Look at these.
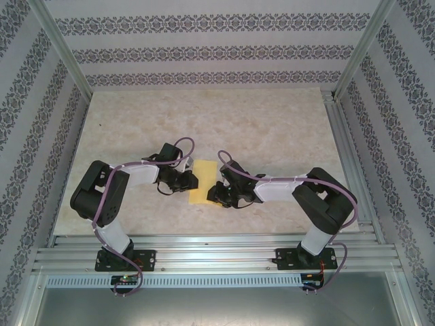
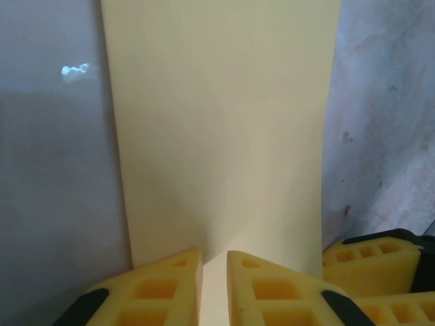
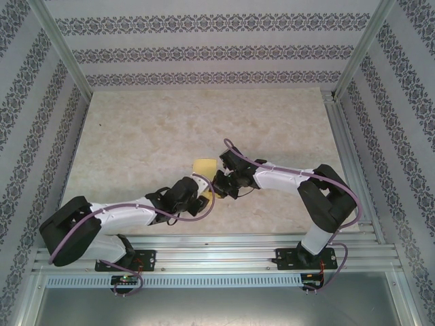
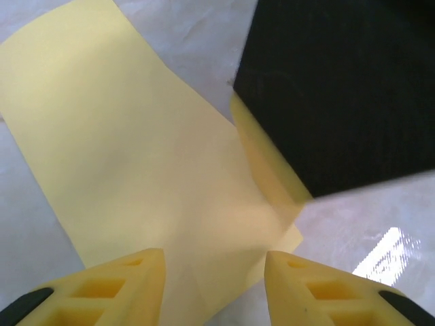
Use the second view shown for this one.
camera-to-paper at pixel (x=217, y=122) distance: 83mm.
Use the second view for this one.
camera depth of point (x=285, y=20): 90mm.
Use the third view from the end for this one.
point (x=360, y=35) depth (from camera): 123mm.
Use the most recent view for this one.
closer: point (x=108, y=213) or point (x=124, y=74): Point (x=108, y=213).
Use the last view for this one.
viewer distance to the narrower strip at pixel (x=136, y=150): 147mm.
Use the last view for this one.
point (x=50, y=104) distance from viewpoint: 155mm.
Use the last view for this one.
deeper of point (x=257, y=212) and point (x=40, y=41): Point (x=40, y=41).
